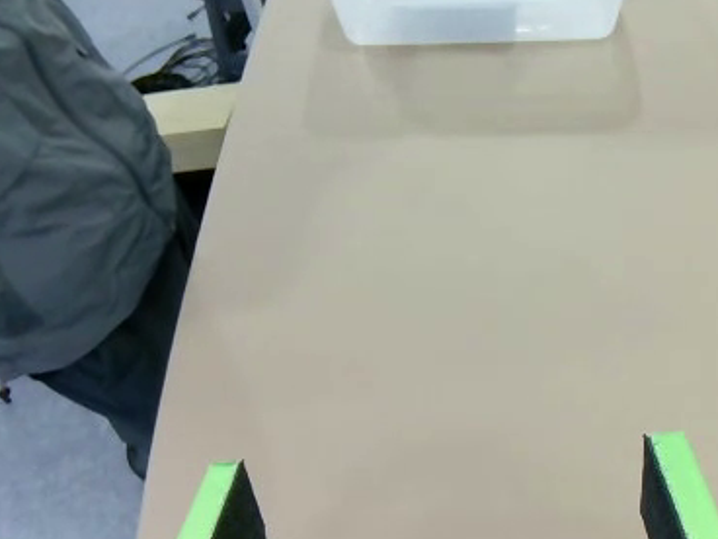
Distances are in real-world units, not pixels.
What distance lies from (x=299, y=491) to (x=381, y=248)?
21.6cm

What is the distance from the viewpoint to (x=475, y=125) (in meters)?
0.665

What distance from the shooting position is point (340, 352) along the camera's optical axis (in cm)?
56.0

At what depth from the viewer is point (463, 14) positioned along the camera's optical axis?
684 millimetres

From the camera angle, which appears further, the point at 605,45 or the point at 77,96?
the point at 605,45

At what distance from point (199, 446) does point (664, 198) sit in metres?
0.445

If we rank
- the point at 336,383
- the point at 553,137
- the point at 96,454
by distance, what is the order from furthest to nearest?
the point at 96,454
the point at 553,137
the point at 336,383

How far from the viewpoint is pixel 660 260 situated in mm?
551

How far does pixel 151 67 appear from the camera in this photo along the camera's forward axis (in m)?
2.292

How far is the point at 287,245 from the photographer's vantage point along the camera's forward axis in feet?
2.054

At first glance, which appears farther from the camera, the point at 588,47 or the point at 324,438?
the point at 588,47

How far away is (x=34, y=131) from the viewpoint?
588mm

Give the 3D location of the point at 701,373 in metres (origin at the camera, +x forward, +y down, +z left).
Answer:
(0.494, 0.081, -0.260)

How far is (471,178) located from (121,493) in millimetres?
1234

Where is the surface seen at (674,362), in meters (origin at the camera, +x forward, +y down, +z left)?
(0.503, 0.072, -0.240)

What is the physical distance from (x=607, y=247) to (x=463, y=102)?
21.5 cm

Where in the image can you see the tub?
(475, 4)

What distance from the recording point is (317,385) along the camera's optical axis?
21.56 inches
